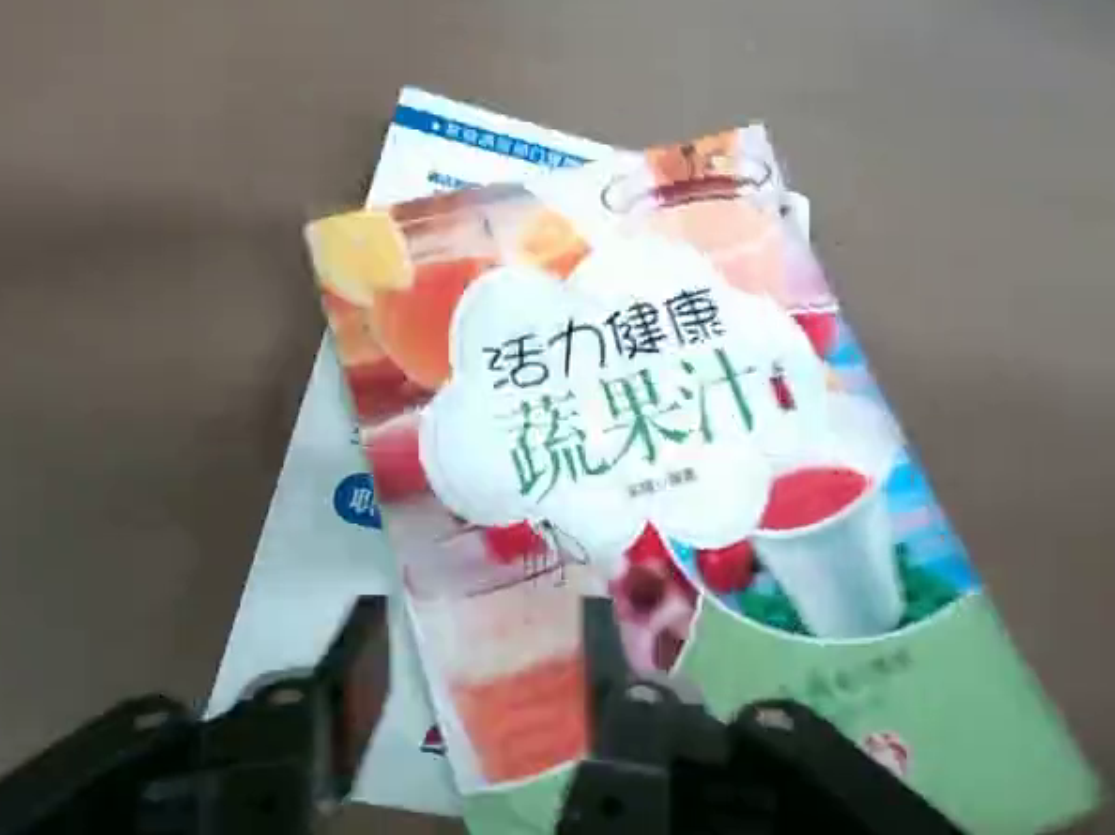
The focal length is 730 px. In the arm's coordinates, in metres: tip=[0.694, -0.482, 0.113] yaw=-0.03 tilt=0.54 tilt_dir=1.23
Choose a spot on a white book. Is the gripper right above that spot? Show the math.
White book: at (303, 554)
Where the gripper would land: (462, 647)
Offset right in the picture ≈ -0.051 m
Offset up in the picture ≈ 0.026 m
Picture right, in the arm's axes = (cos(yaw), sin(yaw)) = (cos(-0.03), sin(-0.03)) = (1.000, -0.030)
Picture up, in the arm's axes = (-sin(yaw), cos(yaw)) = (0.030, 1.000)
Move = offset right × picture right + offset up × picture up = -0.051 × (1.000, -0.030) + 0.026 × (0.030, 1.000) = (-0.050, 0.028) m
Target = tip + move = (0.694, -0.482) + (-0.050, 0.028) = (0.644, -0.454) m
Length of the move = √((-0.050)² + 0.028²) = 0.057 m
Lined up (within 0.02 m)? 0.057 ≥ 0.02, so no
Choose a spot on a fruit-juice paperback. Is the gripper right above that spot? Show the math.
Fruit-juice paperback: at (571, 425)
Where the gripper would land: (462, 647)
Offset right in the picture ≈ 0.034 m
Offset up in the picture ≈ 0.072 m
Picture right, in the arm's axes = (cos(yaw), sin(yaw)) = (cos(-0.03), sin(-0.03)) = (1.000, -0.030)
Picture up, in the arm's axes = (-sin(yaw), cos(yaw)) = (0.030, 1.000)
Move = offset right × picture right + offset up × picture up = 0.034 × (1.000, -0.030) + 0.072 × (0.030, 1.000) = (0.036, 0.071) m
Target = tip + move = (0.694, -0.482) + (0.036, 0.071) = (0.730, -0.411) m
Length of the move = √(0.036² + 0.071²) = 0.080 m
Lined up (within 0.02 m)? 0.080 ≥ 0.02, so no
